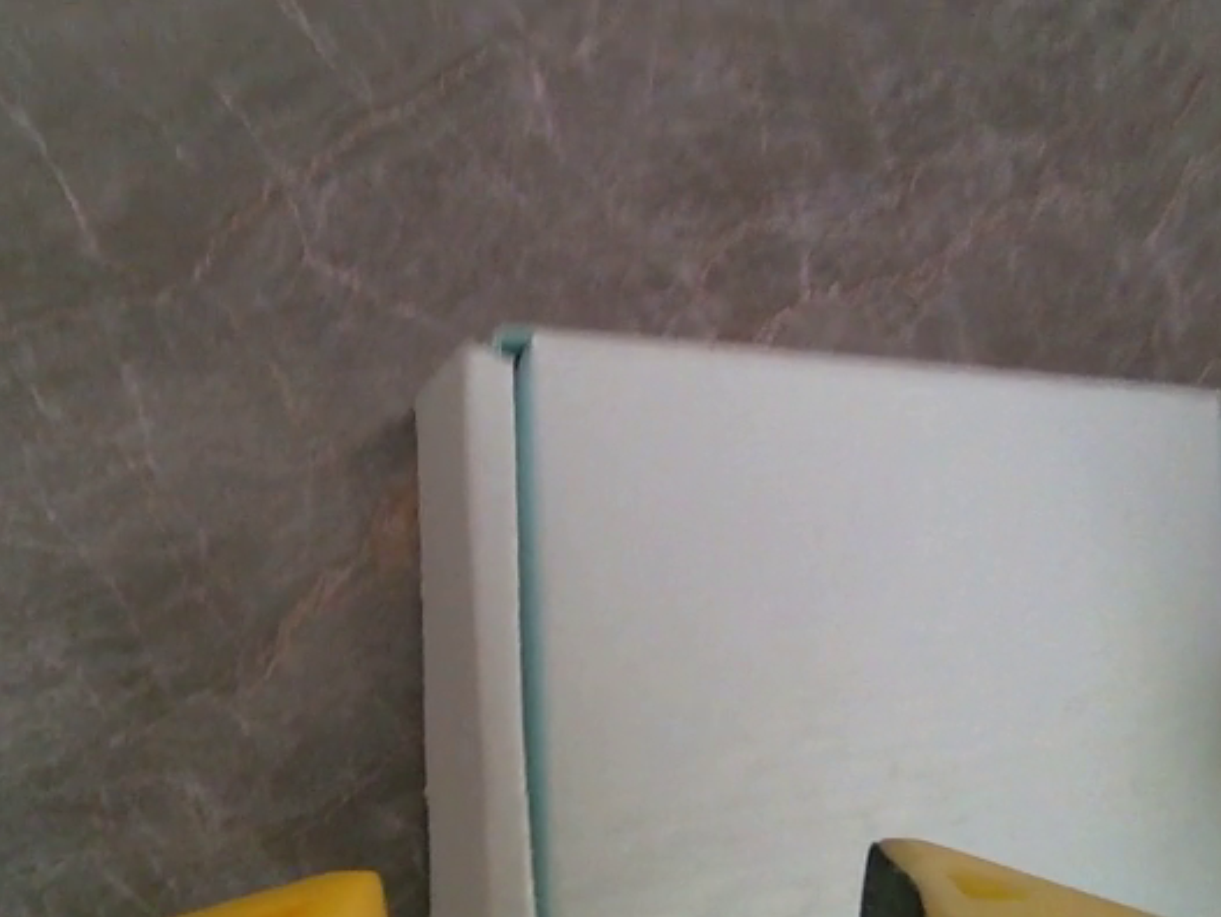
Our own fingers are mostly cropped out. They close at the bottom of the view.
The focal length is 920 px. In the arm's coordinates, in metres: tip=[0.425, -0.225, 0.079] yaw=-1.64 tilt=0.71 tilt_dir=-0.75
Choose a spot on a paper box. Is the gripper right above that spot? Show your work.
Paper box: pixel (774, 609)
Going straight down, the gripper lands at: (541, 846)
Gap right in the picture ~ 0.034 m
Gap up in the picture ~ 0.028 m
Picture right, in the arm's axes = (cos(yaw), sin(yaw)) = (cos(-1.64), sin(-1.64)) = (-0.069, -0.998)
Picture up, in the arm's axes = (-sin(yaw), cos(yaw)) = (0.998, -0.069)
Move = gap right * picture right + gap up * picture up = 0.034 * (-0.069, -0.998) + 0.028 * (0.998, -0.069) = (0.026, -0.036) m
New position = tip + move = (0.425, -0.225) + (0.026, -0.036) = (0.451, -0.261) m
Distance to move = sqrt(0.026**2 + (-0.036)**2) = 0.044 m
Lined up (within 0.02 m)? 0.044 >= 0.02, so no
